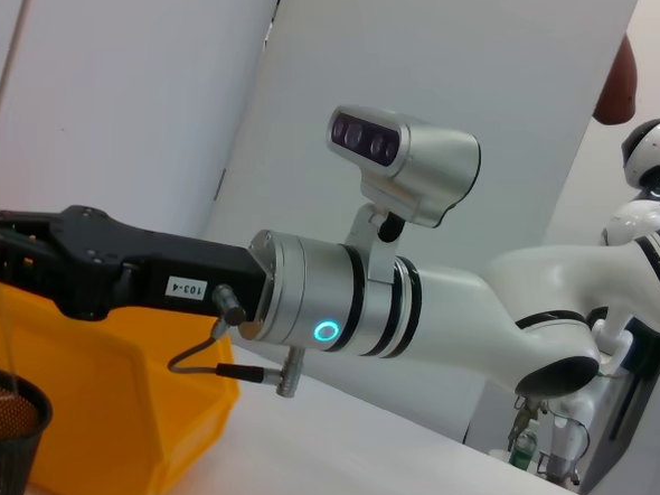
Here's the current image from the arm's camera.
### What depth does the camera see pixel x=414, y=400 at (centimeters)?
82.9 cm.

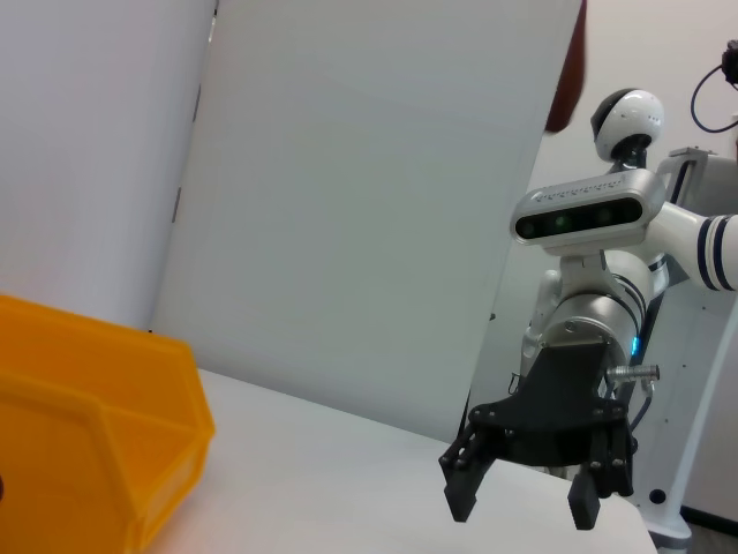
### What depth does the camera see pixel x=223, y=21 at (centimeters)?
84.4 cm.

